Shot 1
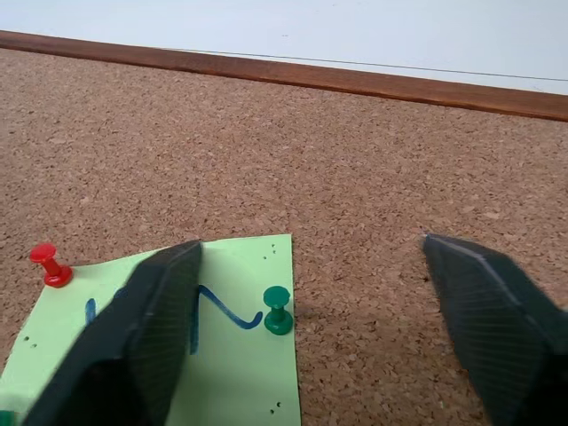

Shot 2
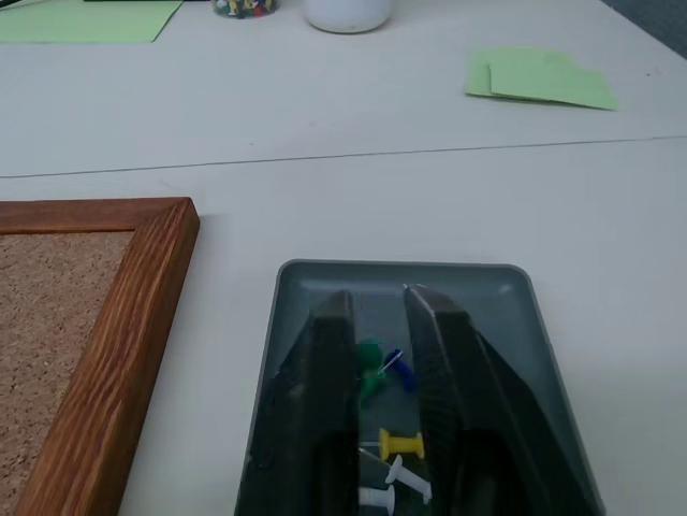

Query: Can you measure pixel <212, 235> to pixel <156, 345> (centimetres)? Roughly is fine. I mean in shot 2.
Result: Measured point to point, pixel <212, 235> and pixel <156, 345> are 6 centimetres apart.
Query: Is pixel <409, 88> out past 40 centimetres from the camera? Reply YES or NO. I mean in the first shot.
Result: NO
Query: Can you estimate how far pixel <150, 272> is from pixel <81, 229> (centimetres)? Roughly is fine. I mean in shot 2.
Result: A straight line from pixel <81, 229> to pixel <150, 272> would be 4 centimetres long.
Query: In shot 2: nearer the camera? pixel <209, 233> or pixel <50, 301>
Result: Between pixel <209, 233> and pixel <50, 301>, the one more in the foreground is pixel <50, 301>.
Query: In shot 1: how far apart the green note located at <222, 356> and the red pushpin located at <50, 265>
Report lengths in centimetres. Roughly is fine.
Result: The real-world distance between the green note located at <222, 356> and the red pushpin located at <50, 265> is approximately 6 centimetres.
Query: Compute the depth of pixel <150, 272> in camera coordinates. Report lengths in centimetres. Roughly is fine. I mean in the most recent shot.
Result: Looking through the camera, pixel <150, 272> is about 16 centimetres away.
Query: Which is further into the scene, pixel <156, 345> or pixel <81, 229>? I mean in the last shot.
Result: Of pixel <156, 345> and pixel <81, 229>, the one sitting further away is pixel <81, 229>.
